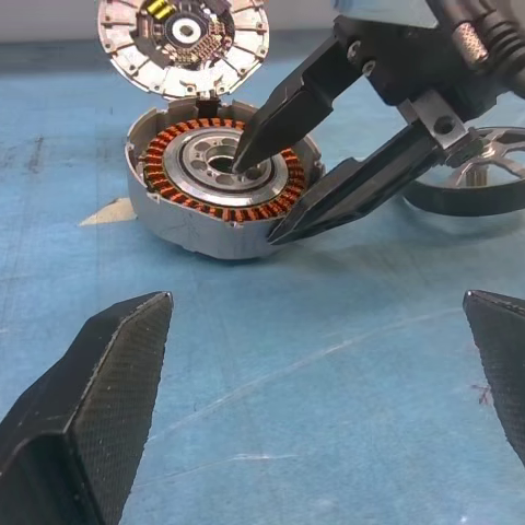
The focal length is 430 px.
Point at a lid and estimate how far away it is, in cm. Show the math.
Pixel: (177, 48)
Endpoints: (105, 49), (267, 49)
Apparent span = 267 - 105 = 162 px
Physical span: about 8.7 cm
Distance = focal length * physical span / apparent span = 430 * 8.7 / 162 = 23.1 cm
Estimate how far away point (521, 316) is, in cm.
8.1
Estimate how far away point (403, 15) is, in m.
0.120
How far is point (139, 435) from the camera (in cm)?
8.2
